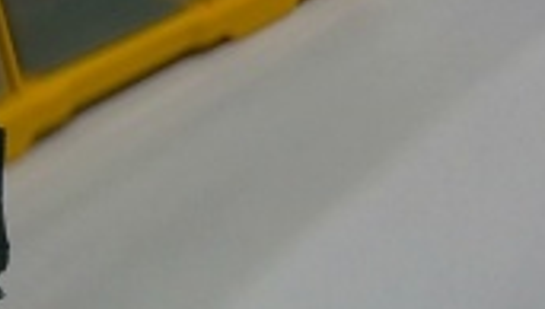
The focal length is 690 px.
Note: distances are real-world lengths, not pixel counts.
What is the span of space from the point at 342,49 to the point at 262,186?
4.93 inches

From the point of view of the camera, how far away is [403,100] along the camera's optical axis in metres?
0.34

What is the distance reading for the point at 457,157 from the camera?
30.9 centimetres

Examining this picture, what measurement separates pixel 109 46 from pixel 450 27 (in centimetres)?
20.0

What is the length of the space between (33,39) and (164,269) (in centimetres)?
12.6

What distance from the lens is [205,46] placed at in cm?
39.4

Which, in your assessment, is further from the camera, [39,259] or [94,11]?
[94,11]

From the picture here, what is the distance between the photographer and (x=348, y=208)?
0.28m

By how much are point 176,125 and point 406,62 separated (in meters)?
0.13

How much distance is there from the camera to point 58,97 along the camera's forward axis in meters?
0.32

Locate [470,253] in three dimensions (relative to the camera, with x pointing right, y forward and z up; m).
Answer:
(0.074, 0.262, -0.037)

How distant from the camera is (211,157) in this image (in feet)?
1.02

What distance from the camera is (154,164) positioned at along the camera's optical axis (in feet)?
1.01

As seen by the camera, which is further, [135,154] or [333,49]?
[333,49]

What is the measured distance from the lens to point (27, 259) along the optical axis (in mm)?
264

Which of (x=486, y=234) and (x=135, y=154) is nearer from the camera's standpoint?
(x=486, y=234)

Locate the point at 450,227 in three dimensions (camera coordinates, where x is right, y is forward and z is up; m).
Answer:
(0.070, 0.274, -0.029)

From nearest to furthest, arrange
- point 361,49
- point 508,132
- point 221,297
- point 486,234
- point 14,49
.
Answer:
point 221,297, point 486,234, point 14,49, point 508,132, point 361,49

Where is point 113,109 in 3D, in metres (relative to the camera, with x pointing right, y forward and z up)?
(-0.079, 0.344, 0.022)

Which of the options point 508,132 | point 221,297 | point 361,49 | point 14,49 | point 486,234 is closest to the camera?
point 221,297

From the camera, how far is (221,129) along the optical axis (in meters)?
0.33

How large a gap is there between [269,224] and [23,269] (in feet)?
0.31

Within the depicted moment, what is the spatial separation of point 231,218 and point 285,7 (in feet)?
0.59
